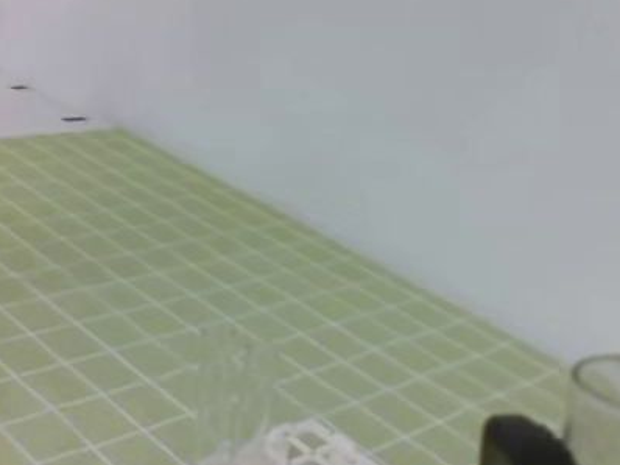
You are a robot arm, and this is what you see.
point column 422, row 86 range from camera (inches): 34.7
point column 312, row 153 depth value (inches): 38.9
point column 13, row 100 distance to camera (inches): 49.7
point column 88, row 63 camera depth (inches): 48.7
viewer distance to point column 70, row 227 (inches): 34.5
point column 531, row 63 camera distance (inches): 31.7
d(point column 564, row 220, point column 531, row 63) (inches): 5.2
true distance point column 88, row 63 to point column 312, row 153 (inches): 16.0
